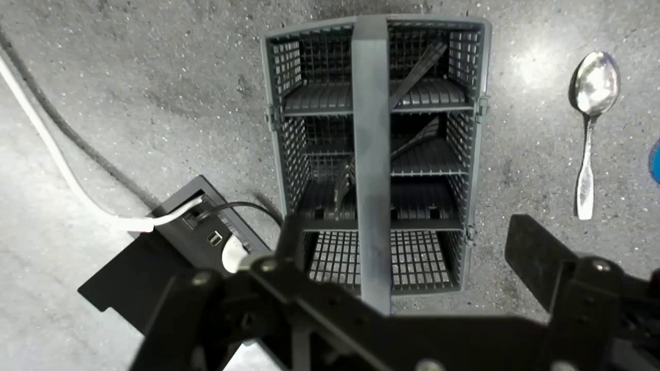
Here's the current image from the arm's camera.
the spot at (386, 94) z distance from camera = 17 centimetres
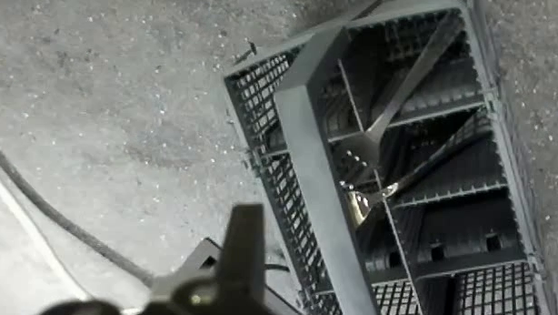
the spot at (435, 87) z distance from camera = 39 centimetres
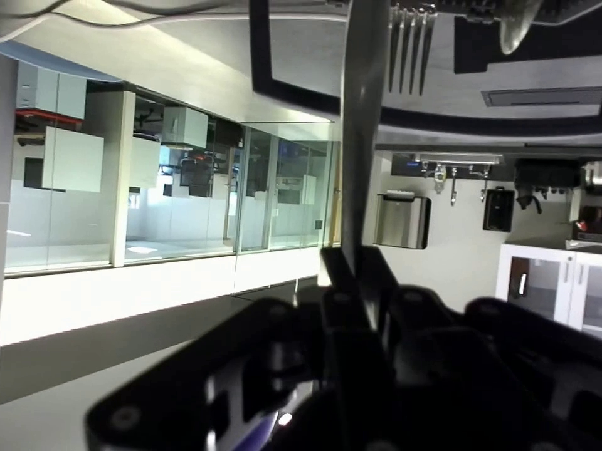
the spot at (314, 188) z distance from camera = 625 centimetres
